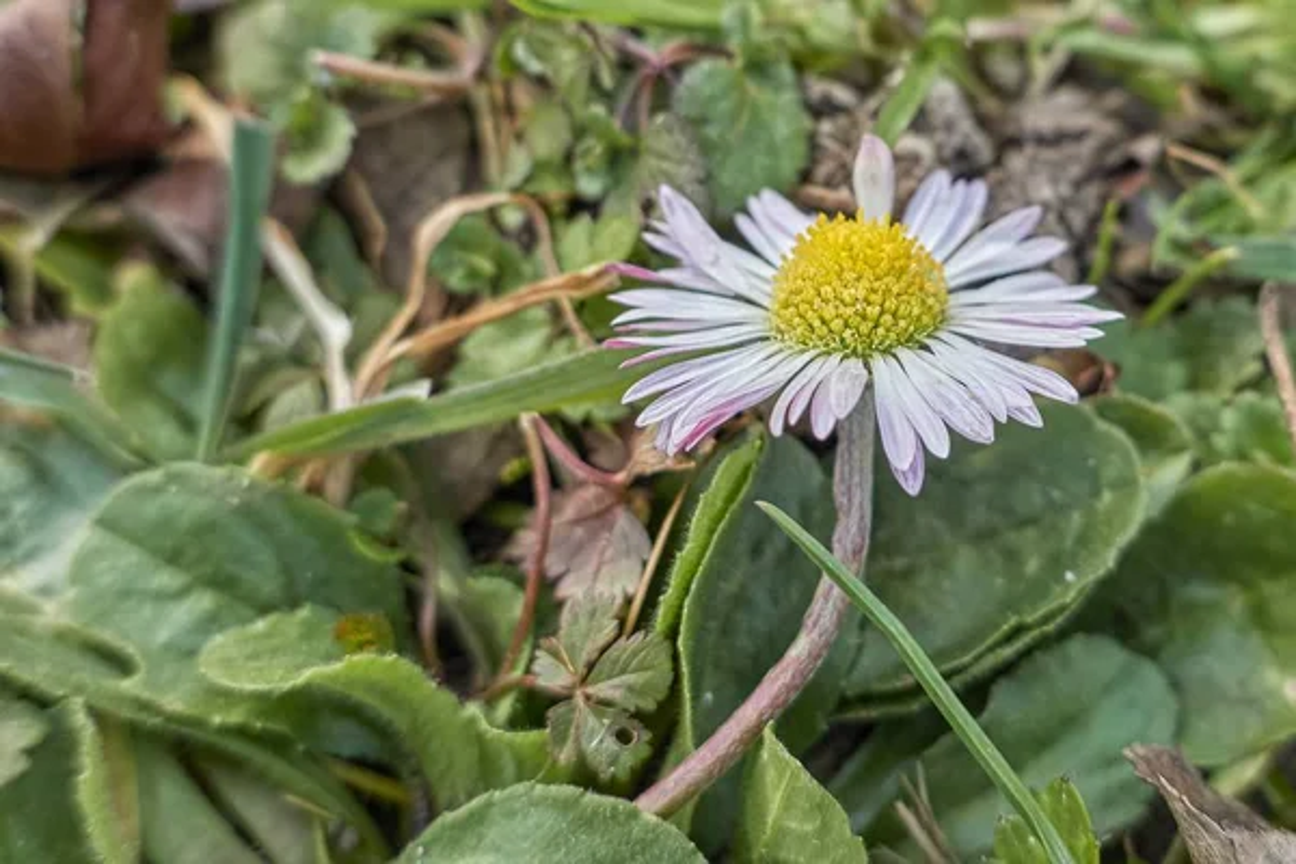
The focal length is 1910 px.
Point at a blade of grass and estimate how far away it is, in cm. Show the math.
Location: (238, 271)
Endpoints: (204, 461), (260, 124)
Apparent span = √((260 - 204)² + (461 - 124)²) = 342 px
True span ≈ 1.8 cm
Distance from the camera = focal length · true span / apparent span = 1910 · 1.8 / 342 = 10.1 cm
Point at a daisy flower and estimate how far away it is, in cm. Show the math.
Location: (854, 318)
Endpoints: (616, 322), (1117, 314)
Apparent span = √((1117 - 616)² + (322 - 314)²) = 501 px
True span ≈ 2.3 cm
Distance from the camera = focal length · true span / apparent span = 1910 · 2.3 / 501 = 8.8 cm
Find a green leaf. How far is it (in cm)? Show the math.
Location: (456, 409)
Endpoints: (236, 456), (651, 366)
Apparent span = √((651 - 236)² + (456 - 366)²) = 425 px
True span ≈ 2.1 cm
Distance from the camera = focal length · true span / apparent span = 1910 · 2.1 / 425 = 9.4 cm
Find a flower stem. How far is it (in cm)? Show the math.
Location: (800, 646)
Endpoints: (666, 815), (869, 396)
Apparent span = √((869 - 666)² + (815 - 396)²) = 466 px
True span ≈ 2.1 cm
Distance from the camera = focal length · true span / apparent span = 1910 · 2.1 / 466 = 8.6 cm
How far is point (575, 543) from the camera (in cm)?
9.3
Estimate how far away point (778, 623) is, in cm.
9.1
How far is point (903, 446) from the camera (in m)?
0.081
